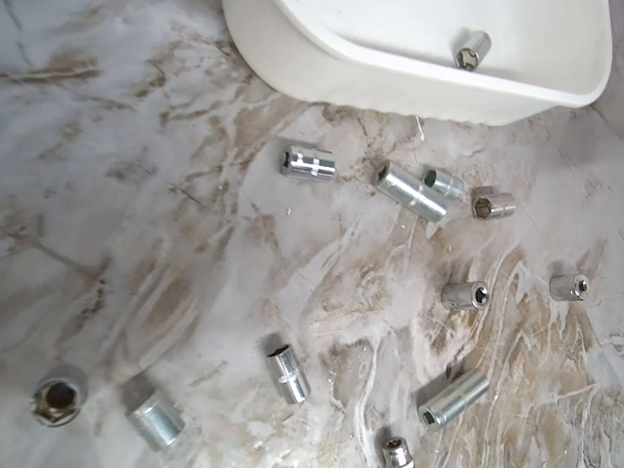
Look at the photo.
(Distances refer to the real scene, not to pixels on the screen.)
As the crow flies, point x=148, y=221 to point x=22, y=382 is 7 centimeters.
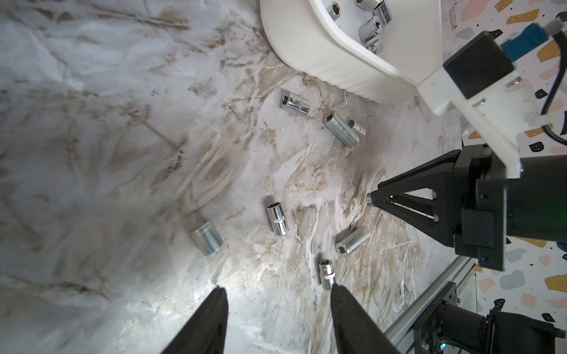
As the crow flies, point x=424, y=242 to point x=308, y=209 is 30 centimeters.
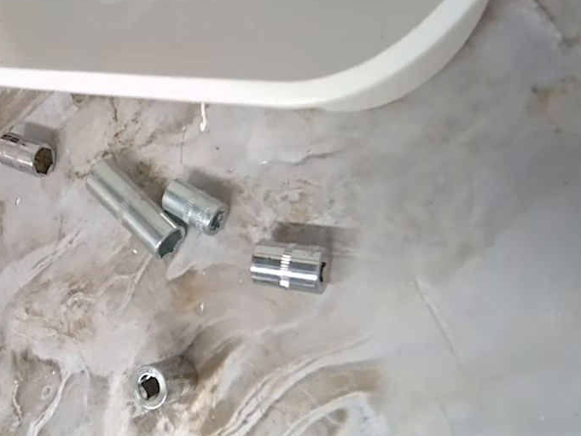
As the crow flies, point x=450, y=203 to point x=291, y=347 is 7 centimeters.
